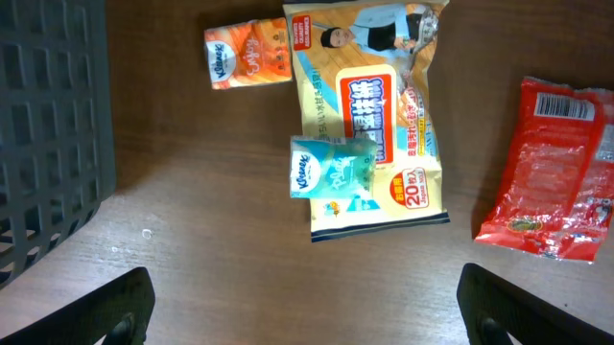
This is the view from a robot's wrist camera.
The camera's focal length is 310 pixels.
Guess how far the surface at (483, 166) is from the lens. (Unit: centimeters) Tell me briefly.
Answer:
From where the picture was taken, the surface at (483, 166) is about 31.4cm away.
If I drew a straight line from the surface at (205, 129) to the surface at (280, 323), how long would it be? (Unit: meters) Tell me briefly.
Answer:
The distance of the surface at (205, 129) from the surface at (280, 323) is about 0.246m.
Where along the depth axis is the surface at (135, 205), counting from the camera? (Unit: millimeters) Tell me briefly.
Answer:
Along the camera's viewing axis, the surface at (135, 205) is 351mm out.
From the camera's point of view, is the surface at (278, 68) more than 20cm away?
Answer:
yes
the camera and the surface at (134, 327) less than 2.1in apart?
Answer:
no
